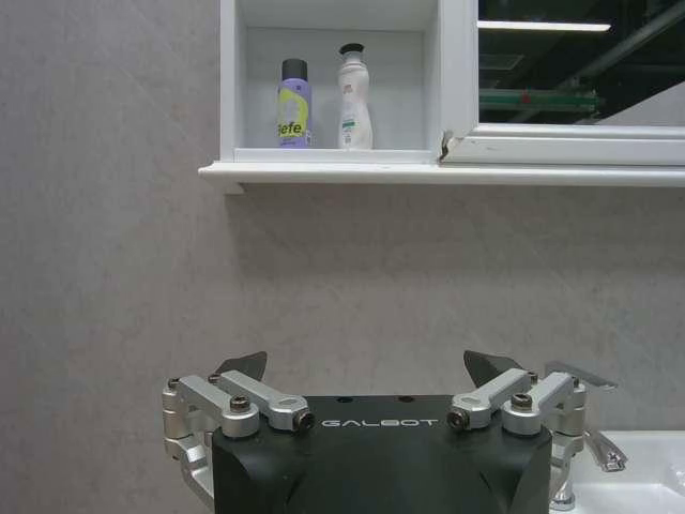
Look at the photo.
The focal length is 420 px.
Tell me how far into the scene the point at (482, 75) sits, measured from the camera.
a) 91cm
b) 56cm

b)

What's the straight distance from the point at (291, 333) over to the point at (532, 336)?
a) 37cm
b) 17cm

a)

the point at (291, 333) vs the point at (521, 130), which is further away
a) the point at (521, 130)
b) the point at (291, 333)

b)

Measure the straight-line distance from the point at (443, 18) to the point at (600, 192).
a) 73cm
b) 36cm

b)

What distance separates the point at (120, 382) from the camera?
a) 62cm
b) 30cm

a)

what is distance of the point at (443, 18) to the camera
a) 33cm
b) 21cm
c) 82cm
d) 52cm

d)

